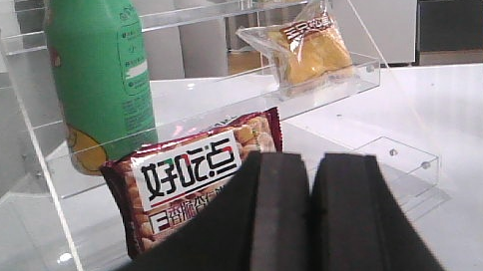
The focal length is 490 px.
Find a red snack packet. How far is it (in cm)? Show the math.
Position in the image: (160, 185)
Opposite edges: (120, 210), (280, 134)
Apparent size = √((280 - 120)² + (210 - 134)²) = 177 px
True size ≈ 13.6 cm
Distance from the camera = focal length × true size / apparent size = 490 × 13.6 / 177 = 37.6 cm
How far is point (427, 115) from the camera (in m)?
0.713
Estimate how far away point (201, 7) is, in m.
0.480
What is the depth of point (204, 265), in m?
0.073
